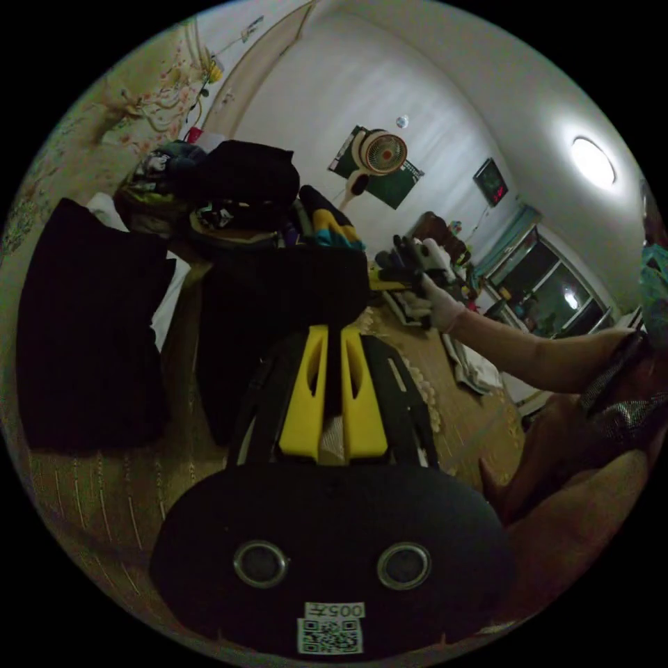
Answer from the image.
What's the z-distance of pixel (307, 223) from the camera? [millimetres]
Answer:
~659 millimetres.
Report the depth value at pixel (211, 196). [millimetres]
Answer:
~409 millimetres.
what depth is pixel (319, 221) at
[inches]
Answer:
~25.1 inches.
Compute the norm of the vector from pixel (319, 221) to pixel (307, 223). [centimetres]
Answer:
~5.2 centimetres.
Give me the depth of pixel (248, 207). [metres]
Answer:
~0.507 metres.
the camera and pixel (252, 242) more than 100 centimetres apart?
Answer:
No.
